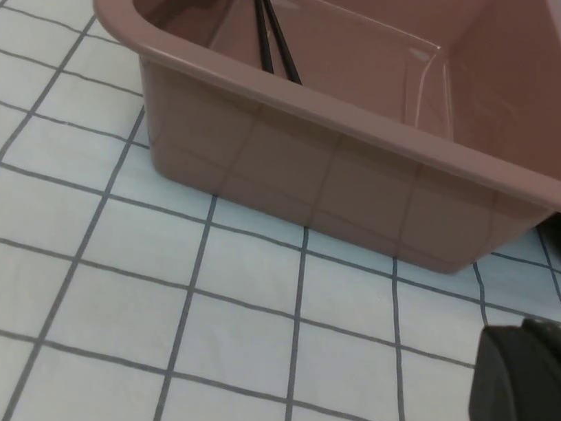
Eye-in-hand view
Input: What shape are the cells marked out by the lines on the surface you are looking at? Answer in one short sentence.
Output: The cells are four-sided, like squares or rectangles.
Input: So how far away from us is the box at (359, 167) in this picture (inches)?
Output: 9.8 inches.
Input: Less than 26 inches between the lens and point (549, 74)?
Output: Yes.
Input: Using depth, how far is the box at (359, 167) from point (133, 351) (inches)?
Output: 4.4 inches.
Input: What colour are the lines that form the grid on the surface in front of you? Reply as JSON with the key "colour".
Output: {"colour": "dark grey"}
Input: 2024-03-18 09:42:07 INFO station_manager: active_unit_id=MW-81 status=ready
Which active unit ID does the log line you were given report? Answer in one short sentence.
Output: The active unit ID is MW-81.
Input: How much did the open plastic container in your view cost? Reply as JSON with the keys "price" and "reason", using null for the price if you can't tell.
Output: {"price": null, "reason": "The photo doesn't show what the container cost."}
